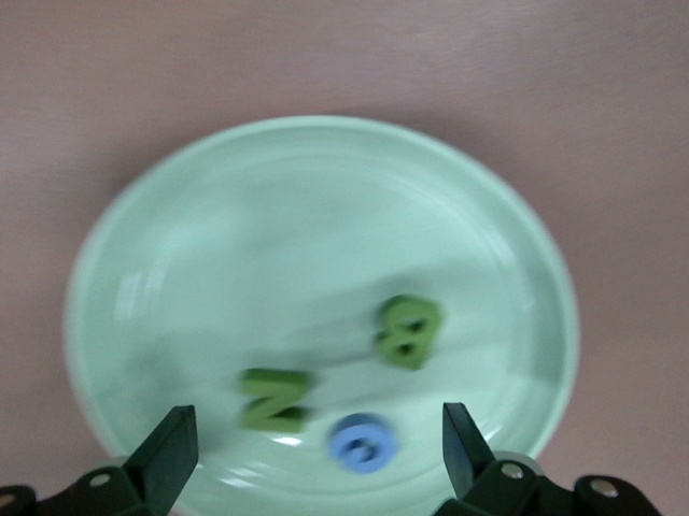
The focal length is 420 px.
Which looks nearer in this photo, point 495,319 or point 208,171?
point 208,171

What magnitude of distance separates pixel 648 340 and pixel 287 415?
169 mm

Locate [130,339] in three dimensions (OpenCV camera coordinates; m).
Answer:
(-0.094, 0.034, 0.179)

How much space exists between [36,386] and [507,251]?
22.5cm

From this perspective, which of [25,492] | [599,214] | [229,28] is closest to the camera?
[25,492]

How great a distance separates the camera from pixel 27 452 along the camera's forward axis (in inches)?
8.40

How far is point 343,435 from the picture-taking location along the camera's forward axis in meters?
0.20

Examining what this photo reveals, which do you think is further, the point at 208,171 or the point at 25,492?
the point at 208,171

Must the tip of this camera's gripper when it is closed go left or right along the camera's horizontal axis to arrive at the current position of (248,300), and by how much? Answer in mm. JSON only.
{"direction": "left", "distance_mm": 32}

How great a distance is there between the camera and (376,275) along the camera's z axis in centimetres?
17.6

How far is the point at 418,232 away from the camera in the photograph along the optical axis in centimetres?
16.8

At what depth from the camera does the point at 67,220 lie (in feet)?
0.56

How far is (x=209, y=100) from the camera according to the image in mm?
155

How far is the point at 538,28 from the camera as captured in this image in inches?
5.72

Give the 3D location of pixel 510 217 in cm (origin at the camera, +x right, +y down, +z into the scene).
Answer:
(5.8, -1.5, 14.7)

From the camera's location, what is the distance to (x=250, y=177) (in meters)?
0.16

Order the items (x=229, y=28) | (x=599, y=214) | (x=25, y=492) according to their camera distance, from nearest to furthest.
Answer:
(x=25, y=492) → (x=229, y=28) → (x=599, y=214)

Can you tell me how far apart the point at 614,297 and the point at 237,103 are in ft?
0.58

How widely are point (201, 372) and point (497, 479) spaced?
139 millimetres

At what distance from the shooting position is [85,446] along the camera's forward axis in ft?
0.70

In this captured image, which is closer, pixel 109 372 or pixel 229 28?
pixel 229 28

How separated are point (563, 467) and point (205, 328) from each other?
193 millimetres

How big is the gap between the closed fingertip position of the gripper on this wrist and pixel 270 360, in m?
0.04

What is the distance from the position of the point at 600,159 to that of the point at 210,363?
186mm

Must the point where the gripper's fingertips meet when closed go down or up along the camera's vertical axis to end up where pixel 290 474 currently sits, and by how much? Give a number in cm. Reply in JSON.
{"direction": "down", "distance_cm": 4.9}

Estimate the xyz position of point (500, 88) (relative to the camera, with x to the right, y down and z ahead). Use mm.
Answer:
(56, -63, 152)

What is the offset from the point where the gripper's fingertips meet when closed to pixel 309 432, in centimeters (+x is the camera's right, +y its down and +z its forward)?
(-0.8, 2.5, 4.0)
